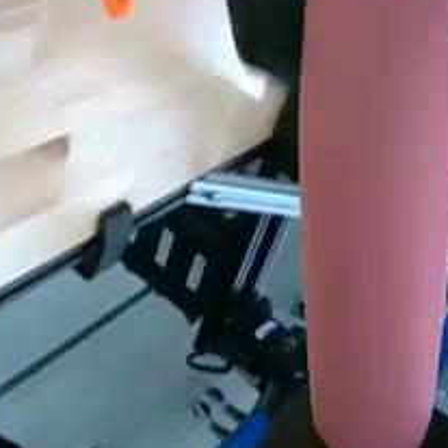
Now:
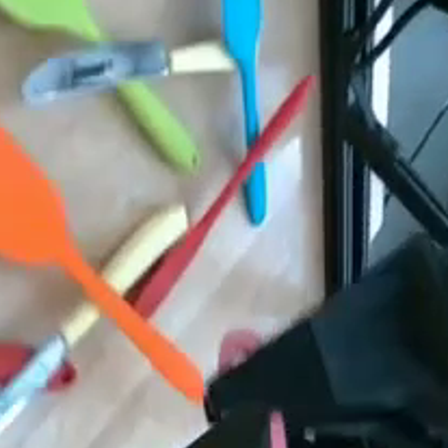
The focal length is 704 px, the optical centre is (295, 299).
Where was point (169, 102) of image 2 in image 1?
out of view
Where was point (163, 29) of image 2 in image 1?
out of view
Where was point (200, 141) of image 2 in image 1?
out of view
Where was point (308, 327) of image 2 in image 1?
moved
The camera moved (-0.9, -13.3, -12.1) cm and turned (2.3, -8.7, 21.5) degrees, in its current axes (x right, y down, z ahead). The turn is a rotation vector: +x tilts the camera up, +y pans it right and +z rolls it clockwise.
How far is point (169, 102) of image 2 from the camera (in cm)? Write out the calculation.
Match in image 1: out of view, so can't triangulate
Estimated depth ≈ 37.4 cm
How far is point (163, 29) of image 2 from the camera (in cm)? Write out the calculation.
Match in image 1: out of view, so can't triangulate
Estimated depth ≈ 35.4 cm
